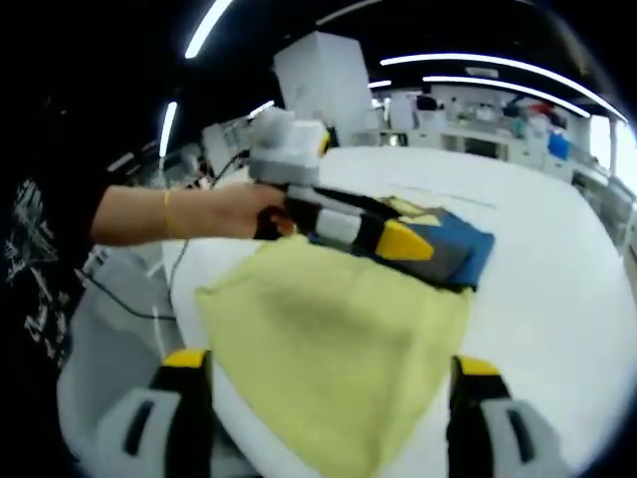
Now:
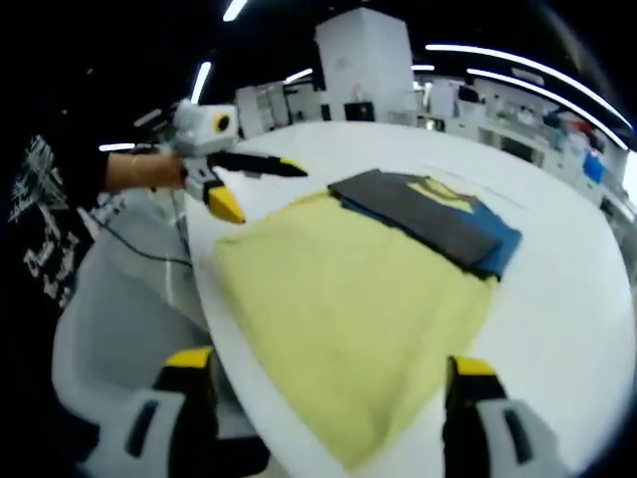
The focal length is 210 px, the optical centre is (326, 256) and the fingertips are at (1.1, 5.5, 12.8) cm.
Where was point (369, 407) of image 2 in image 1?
[360, 435]
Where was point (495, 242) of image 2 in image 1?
[466, 251]
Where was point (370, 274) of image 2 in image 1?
[343, 308]
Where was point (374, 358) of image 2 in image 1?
[358, 389]
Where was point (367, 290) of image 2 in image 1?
[342, 324]
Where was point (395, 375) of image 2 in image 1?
[382, 400]
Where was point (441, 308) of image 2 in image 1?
[418, 330]
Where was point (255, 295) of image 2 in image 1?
[236, 341]
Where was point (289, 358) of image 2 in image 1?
[274, 398]
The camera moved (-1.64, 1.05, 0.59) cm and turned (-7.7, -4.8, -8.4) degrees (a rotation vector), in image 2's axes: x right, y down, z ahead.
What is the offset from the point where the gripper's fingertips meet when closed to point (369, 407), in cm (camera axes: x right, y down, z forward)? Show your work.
In image 1: (360, 435)
Lens distortion: too large to triangulate
Depth by eye ≈ 13.0 cm
Right of the camera ≈ 3.4 cm
Down from the camera ≈ 11.8 cm
From the fingertips = (right, down, depth) − fingertips = (3.4, 11.8, 13.0) − (1.1, 5.5, 12.8) = (2.3, 6.3, 0.2) cm
Between the fingers? no
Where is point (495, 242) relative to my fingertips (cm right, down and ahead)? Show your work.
In image 1: (466, 251)
Lens distortion: too large to triangulate
Depth by eye ≈ 22.1 cm
Right of the camera ≈ 23.3 cm
Down from the camera ≈ -1.9 cm
From the fingertips = (right, down, depth) − fingertips = (23.3, -1.9, 22.1) − (1.1, 5.5, 12.8) = (22.2, -7.4, 9.3) cm
Between the fingers? no
